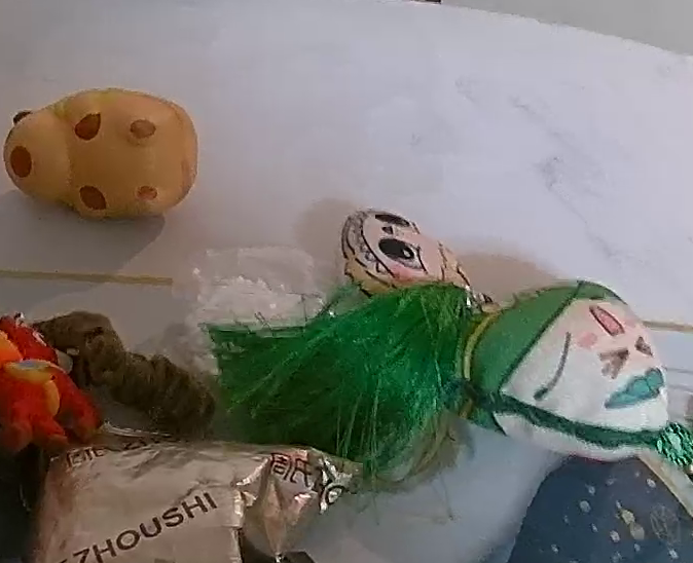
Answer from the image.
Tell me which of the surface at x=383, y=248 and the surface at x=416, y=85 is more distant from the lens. the surface at x=416, y=85
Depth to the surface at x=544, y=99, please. approx. 40.2cm
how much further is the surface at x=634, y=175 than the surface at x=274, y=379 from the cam approx. 15.8cm
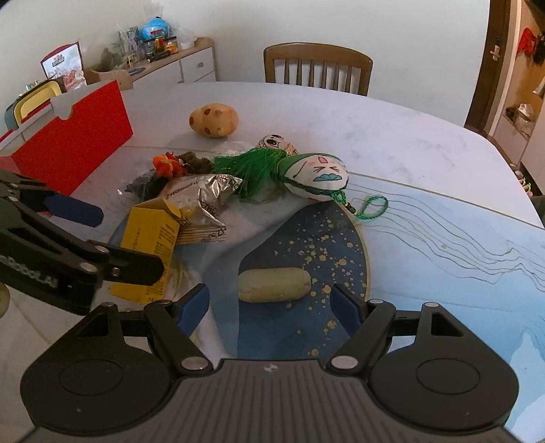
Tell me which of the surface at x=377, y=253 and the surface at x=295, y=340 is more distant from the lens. the surface at x=377, y=253
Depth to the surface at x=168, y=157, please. approx. 25.7cm
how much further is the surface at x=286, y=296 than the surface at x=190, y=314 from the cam approx. 7.2cm
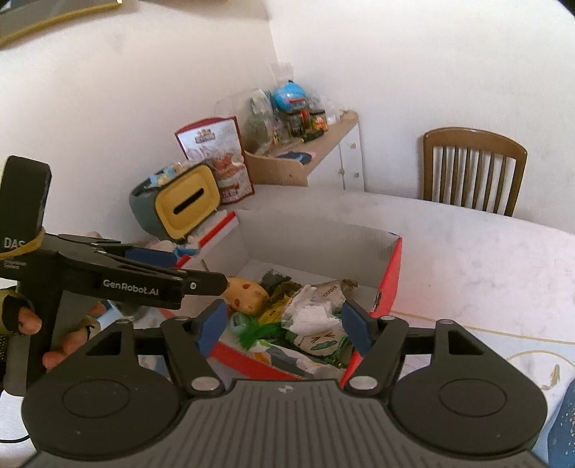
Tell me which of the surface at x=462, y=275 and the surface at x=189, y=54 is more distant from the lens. the surface at x=189, y=54
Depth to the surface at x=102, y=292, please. approx. 12.9cm
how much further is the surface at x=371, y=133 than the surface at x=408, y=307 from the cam approx. 75.8cm
